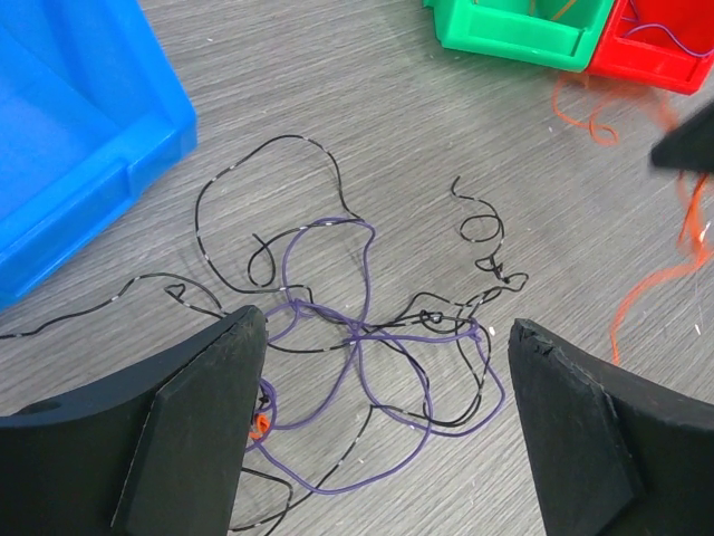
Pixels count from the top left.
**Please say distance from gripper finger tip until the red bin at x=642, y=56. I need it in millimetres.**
350

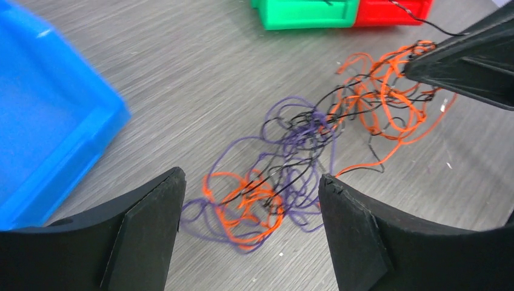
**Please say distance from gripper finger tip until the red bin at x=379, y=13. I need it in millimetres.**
314

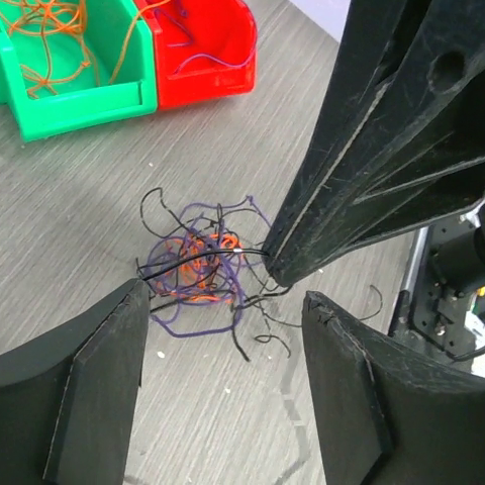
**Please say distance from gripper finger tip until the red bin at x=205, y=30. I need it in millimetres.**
409

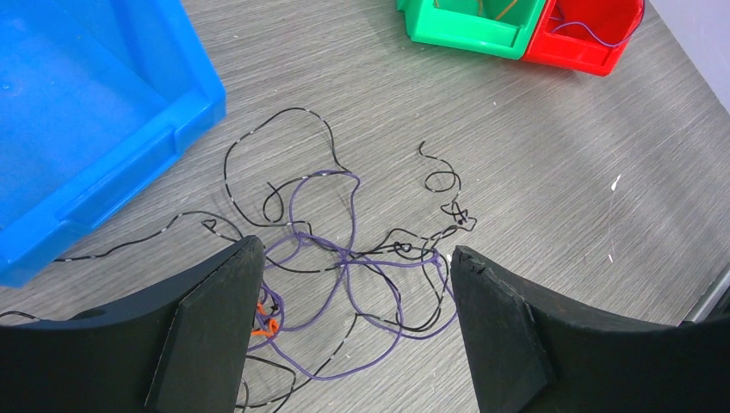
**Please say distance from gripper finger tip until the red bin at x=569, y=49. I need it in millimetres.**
358

